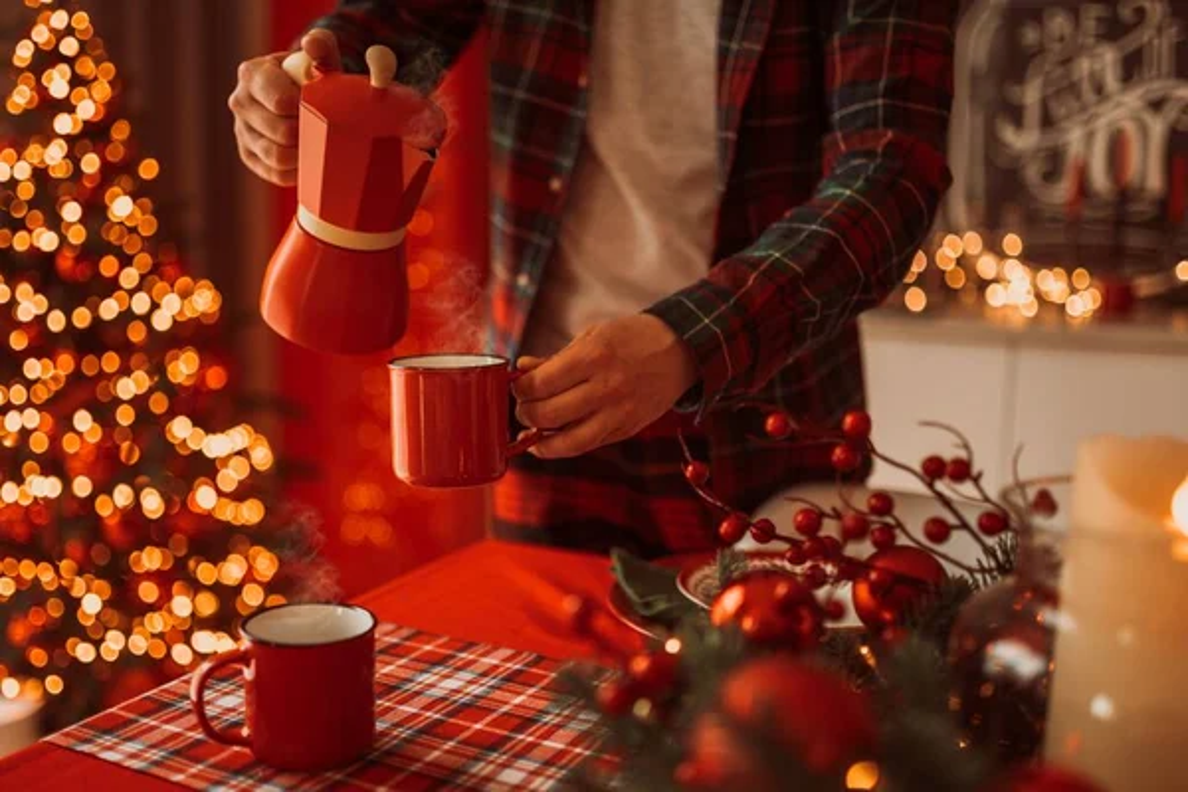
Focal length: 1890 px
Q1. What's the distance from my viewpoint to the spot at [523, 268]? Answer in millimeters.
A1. Looks like 1925 millimeters.

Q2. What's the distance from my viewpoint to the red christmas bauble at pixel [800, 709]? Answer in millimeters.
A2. Looks like 874 millimeters.

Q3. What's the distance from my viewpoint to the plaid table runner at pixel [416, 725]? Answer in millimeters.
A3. Looks like 1265 millimeters.

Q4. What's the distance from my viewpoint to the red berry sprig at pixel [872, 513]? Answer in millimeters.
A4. Looks like 1319 millimeters.

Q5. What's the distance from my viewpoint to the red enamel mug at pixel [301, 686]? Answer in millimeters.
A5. Looks like 1175 millimeters.

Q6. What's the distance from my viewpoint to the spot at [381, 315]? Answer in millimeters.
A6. Looks like 1372 millimeters.

